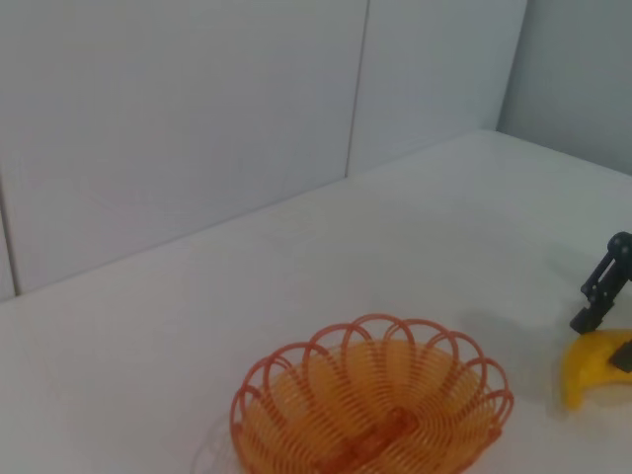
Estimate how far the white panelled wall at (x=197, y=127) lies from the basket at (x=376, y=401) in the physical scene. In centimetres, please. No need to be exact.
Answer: 28 cm
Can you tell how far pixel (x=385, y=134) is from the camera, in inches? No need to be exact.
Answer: 30 in
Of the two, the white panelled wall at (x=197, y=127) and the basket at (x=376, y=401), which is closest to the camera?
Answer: The basket
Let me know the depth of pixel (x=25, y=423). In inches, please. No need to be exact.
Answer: 14 in
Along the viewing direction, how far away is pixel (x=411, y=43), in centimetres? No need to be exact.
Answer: 71 cm
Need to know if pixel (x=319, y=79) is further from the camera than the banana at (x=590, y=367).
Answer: Yes
